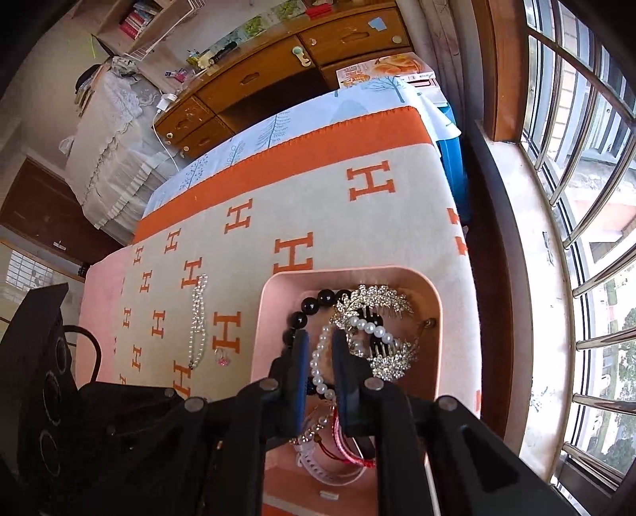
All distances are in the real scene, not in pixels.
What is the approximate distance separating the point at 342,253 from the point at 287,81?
34.16 inches

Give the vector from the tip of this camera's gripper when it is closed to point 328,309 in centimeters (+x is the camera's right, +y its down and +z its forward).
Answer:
(0.7, -0.6, 7.0)

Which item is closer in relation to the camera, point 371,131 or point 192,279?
point 371,131

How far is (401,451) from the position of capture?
0.049 metres

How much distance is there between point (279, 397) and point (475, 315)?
15.2 centimetres

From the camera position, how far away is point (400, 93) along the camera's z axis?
0.839 feet

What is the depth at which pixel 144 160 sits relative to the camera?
3.075 feet

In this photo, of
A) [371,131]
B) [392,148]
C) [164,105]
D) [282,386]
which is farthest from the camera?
[164,105]

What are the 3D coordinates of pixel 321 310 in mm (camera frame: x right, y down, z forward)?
(3, 31, 202)

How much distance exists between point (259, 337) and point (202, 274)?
0.169 m

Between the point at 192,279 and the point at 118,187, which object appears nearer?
the point at 192,279

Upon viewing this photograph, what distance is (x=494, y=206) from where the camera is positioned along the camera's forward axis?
1.987ft

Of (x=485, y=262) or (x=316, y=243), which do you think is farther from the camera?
(x=485, y=262)

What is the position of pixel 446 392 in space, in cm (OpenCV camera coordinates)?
(9.2, 8.6, 14.2)

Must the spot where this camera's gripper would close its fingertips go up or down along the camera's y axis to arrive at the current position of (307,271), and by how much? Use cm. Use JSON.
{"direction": "up", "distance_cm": 3.8}

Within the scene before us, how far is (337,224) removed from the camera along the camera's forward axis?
0.229 m

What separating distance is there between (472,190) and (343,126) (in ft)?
2.438

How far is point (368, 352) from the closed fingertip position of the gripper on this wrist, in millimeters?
51

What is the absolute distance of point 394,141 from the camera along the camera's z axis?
231mm

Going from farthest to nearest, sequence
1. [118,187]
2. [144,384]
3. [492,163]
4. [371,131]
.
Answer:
[118,187]
[492,163]
[144,384]
[371,131]

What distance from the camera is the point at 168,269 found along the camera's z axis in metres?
0.353

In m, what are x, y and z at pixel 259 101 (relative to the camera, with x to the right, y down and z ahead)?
(-0.248, -0.722, 0.808)

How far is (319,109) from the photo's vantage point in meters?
0.317

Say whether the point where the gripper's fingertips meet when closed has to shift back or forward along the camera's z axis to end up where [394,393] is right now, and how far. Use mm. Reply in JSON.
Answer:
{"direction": "back", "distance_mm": 55}

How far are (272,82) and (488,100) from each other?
74.3 centimetres

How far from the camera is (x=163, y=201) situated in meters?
0.472

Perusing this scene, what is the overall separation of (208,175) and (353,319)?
390 millimetres
